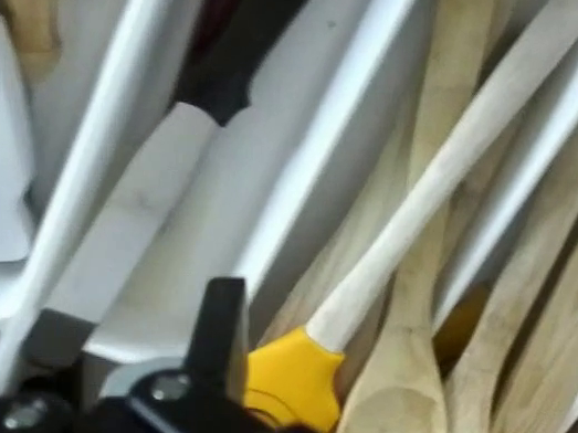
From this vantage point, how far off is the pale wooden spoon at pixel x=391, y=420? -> 40.6 cm.
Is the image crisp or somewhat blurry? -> The image is somewhat blurry, with soft edges and little fine detail.
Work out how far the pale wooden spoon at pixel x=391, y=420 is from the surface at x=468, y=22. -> 19.7 cm.
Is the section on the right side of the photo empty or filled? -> It is filled with several utensils.
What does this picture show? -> It shows a close view of kitchen utensils, many of them wooden, lying between white dividers, with part of a black gripper at the bottom edge.
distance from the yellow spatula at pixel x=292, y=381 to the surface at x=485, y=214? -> 12.2 cm.
